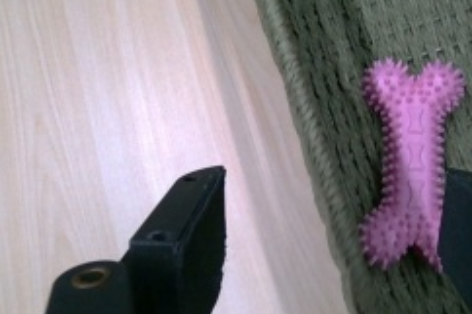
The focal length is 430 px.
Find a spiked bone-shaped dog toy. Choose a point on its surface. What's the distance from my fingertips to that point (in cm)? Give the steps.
Where the fingertips would meet: pixel (325, 190), depth ≈ 11.2 cm
Spiked bone-shaped dog toy: pixel (412, 100), depth ≈ 23.5 cm
Forward = object depth - fingertip depth = 23.5 - 11.2 = 12.3 cm
Right of the fingertips ≈ 5.8 cm
Down from the fingertips ≈ -4.3 cm
Straight-line distance = √(forward² + right² + down²) = √(12.3² + 5.8² + (-4.3)²) = 14.3 cm
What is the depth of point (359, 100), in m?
0.27
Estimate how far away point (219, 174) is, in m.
0.10
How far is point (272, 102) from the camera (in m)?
0.28
